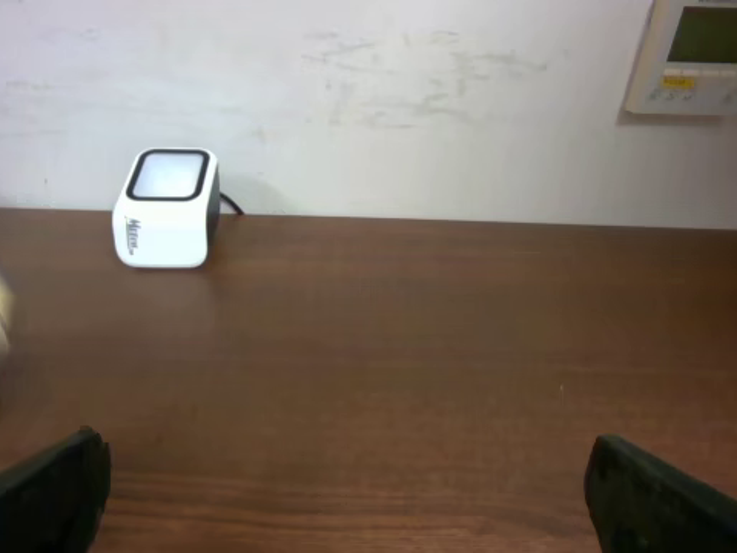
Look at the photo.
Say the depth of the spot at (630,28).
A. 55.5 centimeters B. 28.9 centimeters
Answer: A
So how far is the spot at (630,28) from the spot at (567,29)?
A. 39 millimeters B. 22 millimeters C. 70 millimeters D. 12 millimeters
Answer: C
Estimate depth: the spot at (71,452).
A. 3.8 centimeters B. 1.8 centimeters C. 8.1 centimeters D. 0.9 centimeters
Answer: C
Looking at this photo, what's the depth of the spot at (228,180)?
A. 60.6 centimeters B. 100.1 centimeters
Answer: A
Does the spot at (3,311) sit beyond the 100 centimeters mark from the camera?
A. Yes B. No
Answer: B
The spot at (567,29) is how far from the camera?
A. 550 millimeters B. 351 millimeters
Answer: A
